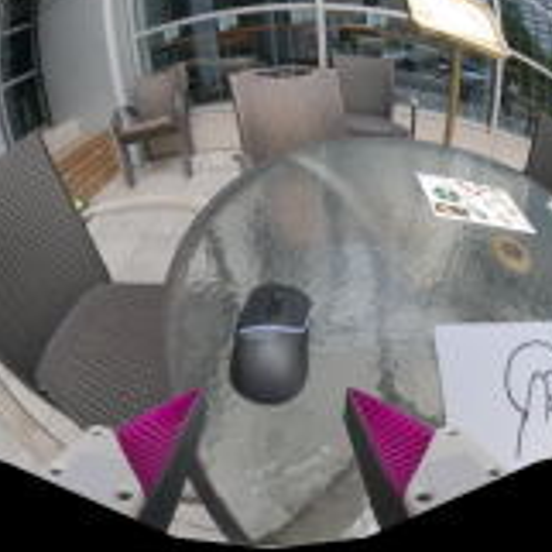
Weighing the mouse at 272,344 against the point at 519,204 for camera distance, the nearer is the mouse at 272,344.
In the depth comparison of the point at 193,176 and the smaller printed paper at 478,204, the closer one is the smaller printed paper at 478,204.
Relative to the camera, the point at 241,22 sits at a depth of 201.2 centimeters.
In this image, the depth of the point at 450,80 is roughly 81.7 centimeters.
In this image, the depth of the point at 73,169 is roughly 204.8 centimeters.
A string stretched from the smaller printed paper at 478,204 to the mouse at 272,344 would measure 44.7 centimeters.
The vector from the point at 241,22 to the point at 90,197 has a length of 218.0 centimeters.
